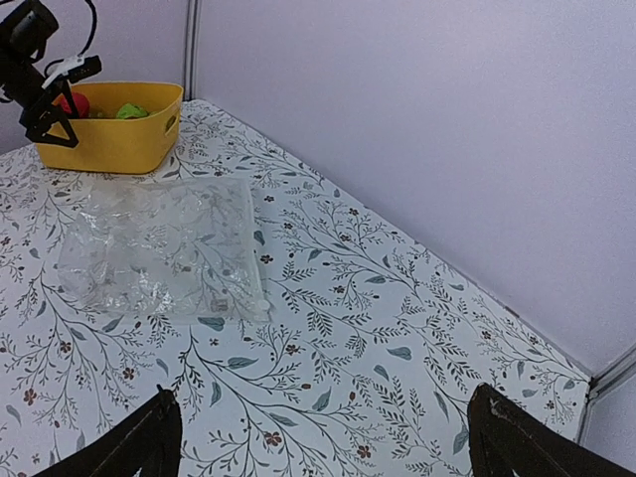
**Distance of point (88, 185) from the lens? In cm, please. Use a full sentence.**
In this image, the depth of point (88, 185) is roughly 50.5 centimeters.

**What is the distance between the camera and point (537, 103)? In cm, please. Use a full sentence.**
Point (537, 103) is at a depth of 35.7 centimeters.

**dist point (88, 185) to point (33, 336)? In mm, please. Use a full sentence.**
A string stretched from point (88, 185) to point (33, 336) would measure 312 millimeters.

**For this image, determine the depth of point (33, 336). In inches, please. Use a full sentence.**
Point (33, 336) is at a depth of 11.3 inches.

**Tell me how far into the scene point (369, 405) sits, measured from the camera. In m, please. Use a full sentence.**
The depth of point (369, 405) is 0.326 meters.

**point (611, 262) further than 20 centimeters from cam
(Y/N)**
Y

